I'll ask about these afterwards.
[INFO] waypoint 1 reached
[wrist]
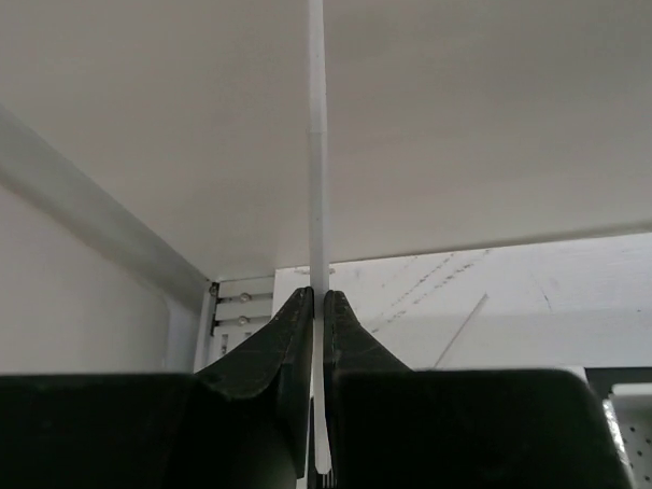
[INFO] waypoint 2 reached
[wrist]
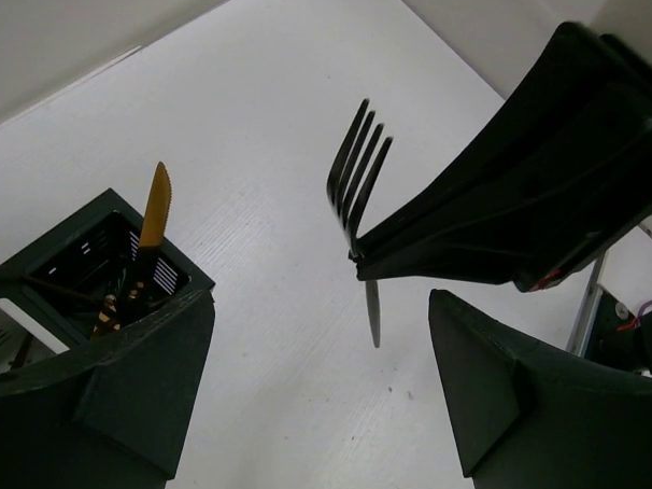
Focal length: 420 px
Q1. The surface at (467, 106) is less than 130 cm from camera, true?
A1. yes

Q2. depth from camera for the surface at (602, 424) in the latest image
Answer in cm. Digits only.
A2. 5.1

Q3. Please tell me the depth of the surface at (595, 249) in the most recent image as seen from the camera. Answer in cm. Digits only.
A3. 17.5

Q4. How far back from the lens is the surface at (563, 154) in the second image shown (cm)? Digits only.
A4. 14.9

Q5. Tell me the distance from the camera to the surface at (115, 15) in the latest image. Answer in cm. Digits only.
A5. 46.1

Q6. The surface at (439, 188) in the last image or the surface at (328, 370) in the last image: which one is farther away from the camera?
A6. surface at (328, 370) in the last image

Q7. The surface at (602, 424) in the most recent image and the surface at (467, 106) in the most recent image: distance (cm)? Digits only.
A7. 73.8

